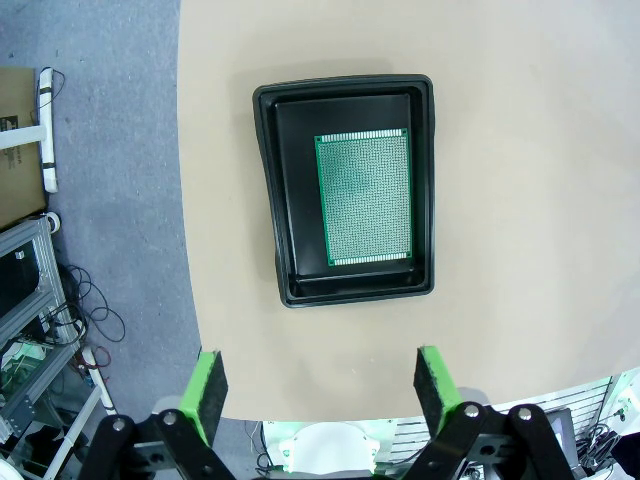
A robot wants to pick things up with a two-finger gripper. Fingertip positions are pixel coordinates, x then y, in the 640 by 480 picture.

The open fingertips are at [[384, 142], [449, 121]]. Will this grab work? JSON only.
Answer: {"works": true}

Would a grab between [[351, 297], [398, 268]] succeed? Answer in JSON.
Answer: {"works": false, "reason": "finger_hits_object"}

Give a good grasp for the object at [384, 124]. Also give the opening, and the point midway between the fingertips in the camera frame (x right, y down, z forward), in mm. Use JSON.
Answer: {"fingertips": [[399, 188], [436, 185]], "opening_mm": 34, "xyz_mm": [86, -51, 304]}

